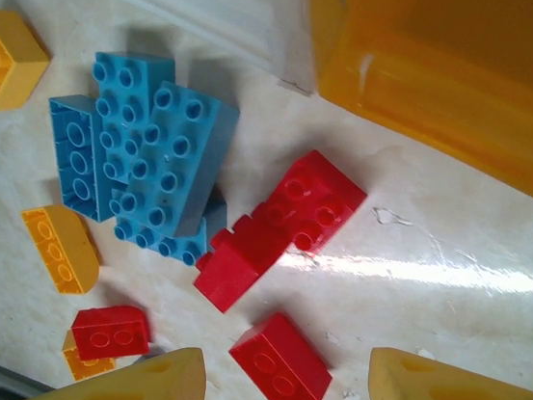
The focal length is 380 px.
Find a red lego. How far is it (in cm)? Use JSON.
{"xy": [280, 362], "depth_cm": 19.5}
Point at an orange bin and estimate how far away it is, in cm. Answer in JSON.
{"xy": [401, 40], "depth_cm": 10.8}
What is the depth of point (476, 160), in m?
0.11
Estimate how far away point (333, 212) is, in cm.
14.8
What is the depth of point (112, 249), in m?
0.26
